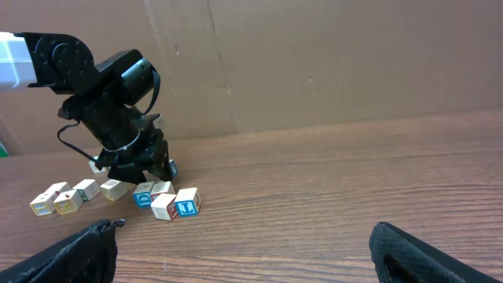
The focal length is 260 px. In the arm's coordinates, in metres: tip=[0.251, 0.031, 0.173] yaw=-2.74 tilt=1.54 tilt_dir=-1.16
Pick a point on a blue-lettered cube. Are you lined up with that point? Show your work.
Blue-lettered cube: at (187, 200)
Where the gripper would land, going straight down: below the picture
Error right in the picture: about -0.125 m
Error up in the picture: about 0.235 m
Picture right, in the arm's axes = (cos(yaw), sin(yaw)) = (cos(-2.74), sin(-2.74)) = (-0.920, -0.391)
Picture up, in the arm's axes = (-sin(yaw), cos(yaw)) = (0.391, -0.920)
Move = error right * picture right + error up * picture up = -0.125 * (-0.920, -0.391) + 0.235 * (0.391, -0.920) = (0.207, -0.167) m
Target = tip + move = (0.251, 0.031) + (0.207, -0.167) = (0.458, -0.136) m
Length of the move = sqrt(0.207^2 + (-0.167)^2) = 0.266 m
Lined up (within 0.02 m)? 0.266 >= 0.02, so no
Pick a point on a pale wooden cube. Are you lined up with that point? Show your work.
Pale wooden cube: at (163, 204)
Where the gripper would land, going straight down: below the picture
Error right in the picture: about -0.163 m
Error up in the picture: about 0.232 m
Picture right, in the arm's axes = (cos(yaw), sin(yaw)) = (cos(-2.74), sin(-2.74)) = (-0.920, -0.391)
Picture up, in the arm's axes = (-sin(yaw), cos(yaw)) = (0.391, -0.920)
Move = error right * picture right + error up * picture up = -0.163 * (-0.920, -0.391) + 0.232 * (0.391, -0.920) = (0.241, -0.150) m
Target = tip + move = (0.251, 0.031) + (0.241, -0.150) = (0.492, -0.119) m
Length of the move = sqrt(0.241^2 + (-0.150)^2) = 0.284 m
Lined up (within 0.02 m)? 0.284 >= 0.02, so no
